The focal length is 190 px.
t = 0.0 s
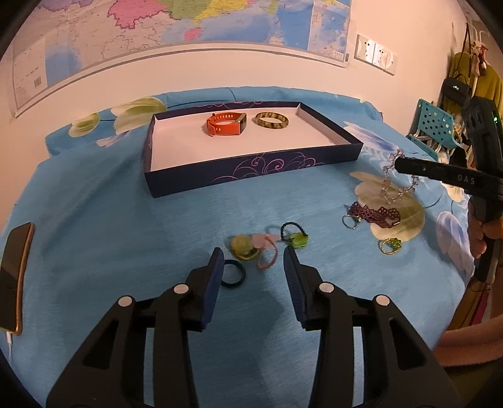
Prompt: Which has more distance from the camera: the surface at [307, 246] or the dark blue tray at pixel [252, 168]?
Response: the dark blue tray at pixel [252, 168]

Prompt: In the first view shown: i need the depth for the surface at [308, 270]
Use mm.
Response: approx. 88 mm

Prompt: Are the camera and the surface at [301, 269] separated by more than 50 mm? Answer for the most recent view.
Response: yep

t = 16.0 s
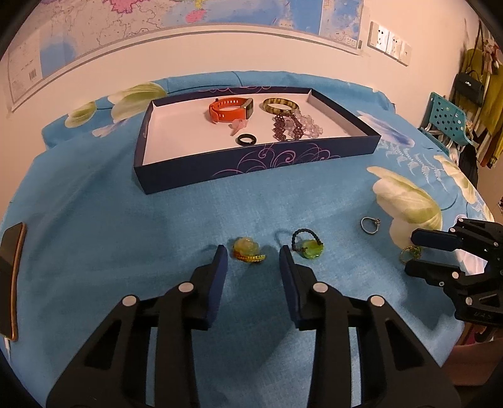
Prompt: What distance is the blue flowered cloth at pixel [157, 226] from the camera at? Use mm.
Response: approx. 137 mm

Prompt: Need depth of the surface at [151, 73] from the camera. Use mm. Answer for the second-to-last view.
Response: approx. 292 mm

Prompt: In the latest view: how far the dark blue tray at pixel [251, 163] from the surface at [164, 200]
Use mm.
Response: approx. 86 mm

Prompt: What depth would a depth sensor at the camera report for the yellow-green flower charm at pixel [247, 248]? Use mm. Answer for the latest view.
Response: approx. 124 mm

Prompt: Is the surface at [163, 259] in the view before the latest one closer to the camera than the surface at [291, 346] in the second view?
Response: nope

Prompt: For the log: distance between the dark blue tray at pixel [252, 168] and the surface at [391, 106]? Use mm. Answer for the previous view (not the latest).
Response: approx. 786 mm

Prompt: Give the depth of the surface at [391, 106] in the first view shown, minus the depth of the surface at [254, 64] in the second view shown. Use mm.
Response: 245 mm

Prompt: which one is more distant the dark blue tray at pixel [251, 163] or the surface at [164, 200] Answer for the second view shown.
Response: the dark blue tray at pixel [251, 163]

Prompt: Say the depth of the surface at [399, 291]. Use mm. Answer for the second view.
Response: approx. 110 mm

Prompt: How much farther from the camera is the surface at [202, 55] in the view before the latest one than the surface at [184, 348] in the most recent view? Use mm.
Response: 263 mm

